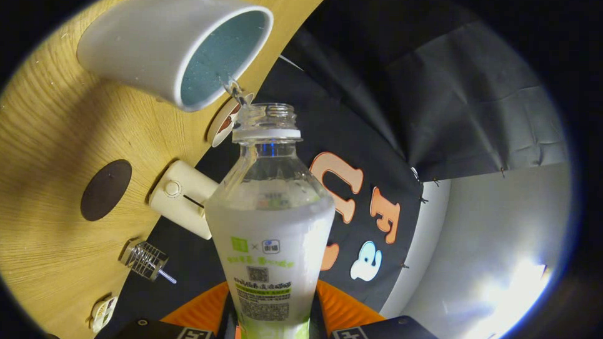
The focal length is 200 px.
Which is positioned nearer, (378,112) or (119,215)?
(119,215)

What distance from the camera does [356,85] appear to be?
36.88 inches

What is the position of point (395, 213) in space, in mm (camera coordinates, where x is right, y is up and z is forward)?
(594, -293, 1152)

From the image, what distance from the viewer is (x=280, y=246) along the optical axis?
0.071 metres

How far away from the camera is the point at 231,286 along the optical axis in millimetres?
84

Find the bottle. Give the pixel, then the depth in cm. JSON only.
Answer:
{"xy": [269, 236], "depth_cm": 6.9}

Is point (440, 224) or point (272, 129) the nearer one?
point (272, 129)

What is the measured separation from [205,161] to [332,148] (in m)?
0.567

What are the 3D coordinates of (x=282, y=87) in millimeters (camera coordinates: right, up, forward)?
(-77, 456, 917)

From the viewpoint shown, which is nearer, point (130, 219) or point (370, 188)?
point (130, 219)

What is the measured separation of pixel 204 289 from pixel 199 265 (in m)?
0.100

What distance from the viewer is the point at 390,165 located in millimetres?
1211

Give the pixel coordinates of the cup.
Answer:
(169, 42)

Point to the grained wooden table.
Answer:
[44,167]

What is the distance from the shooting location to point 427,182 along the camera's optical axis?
1639 mm

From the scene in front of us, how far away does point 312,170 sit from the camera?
2.813 ft

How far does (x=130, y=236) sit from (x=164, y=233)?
20.4cm

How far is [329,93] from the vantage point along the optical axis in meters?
1.036

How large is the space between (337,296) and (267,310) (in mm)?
44

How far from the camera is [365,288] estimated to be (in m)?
0.886

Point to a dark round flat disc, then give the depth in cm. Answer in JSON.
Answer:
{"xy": [105, 190], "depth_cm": 15.9}
